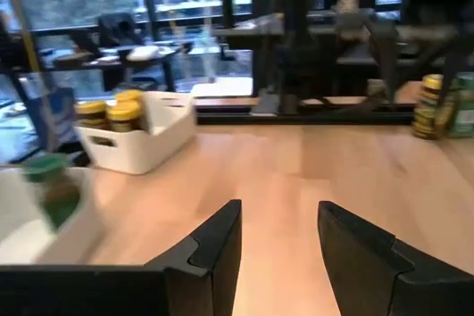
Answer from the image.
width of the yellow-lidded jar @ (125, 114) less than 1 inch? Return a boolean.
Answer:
False
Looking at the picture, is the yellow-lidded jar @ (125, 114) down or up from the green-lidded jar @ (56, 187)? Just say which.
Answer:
Up
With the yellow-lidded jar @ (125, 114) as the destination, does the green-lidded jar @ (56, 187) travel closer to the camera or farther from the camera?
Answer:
Farther
